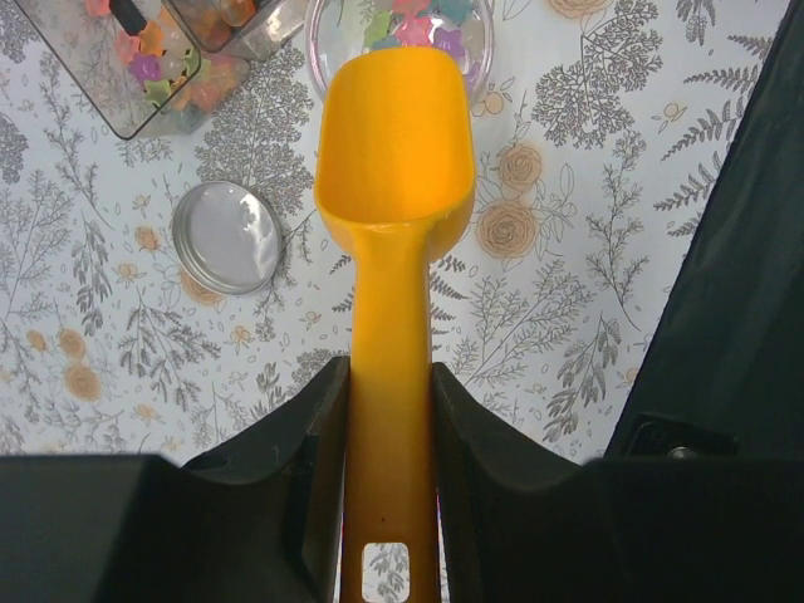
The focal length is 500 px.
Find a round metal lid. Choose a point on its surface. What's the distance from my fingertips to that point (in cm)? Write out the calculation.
Where the fingertips would meet: pixel (387, 365), depth ≈ 14.9 cm
Round metal lid: pixel (228, 233), depth ≈ 37.2 cm
Forward = object depth - fingertip depth = 37.2 - 14.9 = 22.3 cm
Right of the fingertips ≈ -12.3 cm
Down from the fingertips ≈ -7.3 cm
Distance = √(forward² + right² + down²) = √(22.3² + (-12.3)² + (-7.3)²) = 26.5 cm
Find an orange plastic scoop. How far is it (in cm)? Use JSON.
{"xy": [395, 179], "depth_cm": 19.7}
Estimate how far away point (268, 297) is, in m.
0.39
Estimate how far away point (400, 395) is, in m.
0.12
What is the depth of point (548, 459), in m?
0.08
